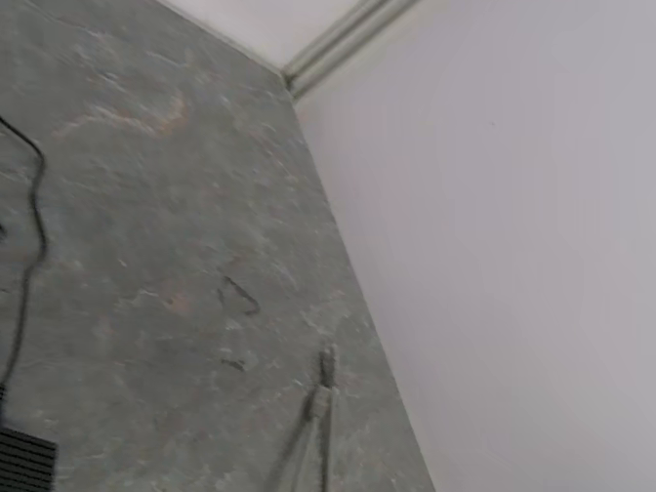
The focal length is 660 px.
| depth reading for pixel column 84, row 118 | 498 mm |
| measured depth of pixel column 218, row 227 | 573 mm |
| sensor-to-pixel column 219, row 61 distance | 719 mm |
| pixel column 179, row 74 to pixel column 518, row 103 straight line | 372 mm |
| closest to lens, pixel column 558, row 31 or pixel column 179, row 74 | Pixel column 179, row 74 |
| camera range to pixel column 518, row 103 | 771 mm |
